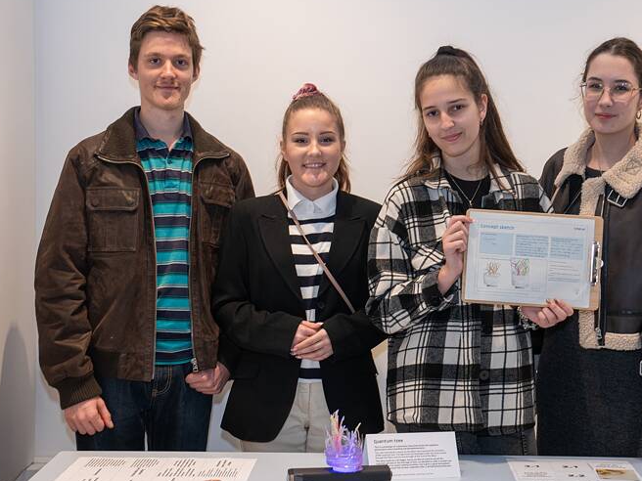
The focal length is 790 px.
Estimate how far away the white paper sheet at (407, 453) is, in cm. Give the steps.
Endpoints: (367, 457), (458, 455)
True size ≈ 25.7 cm
Apparent size = sqrt((458 - 367)^2 + (457 - 455)^2) = 91 px
Distance from the camera = focal length * true size / apparent size = 790 * 25.7 / 91 = 223.1 cm
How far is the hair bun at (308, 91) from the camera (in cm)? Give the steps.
Endpoints: (291, 99), (319, 90)
True size ≈ 10.5 cm
Apparent size = sqrt((319 - 291)^2 + (99 - 90)^2) = 29 px
Distance from the camera = focal length * true size / apparent size = 790 * 10.5 / 29 = 286.0 cm
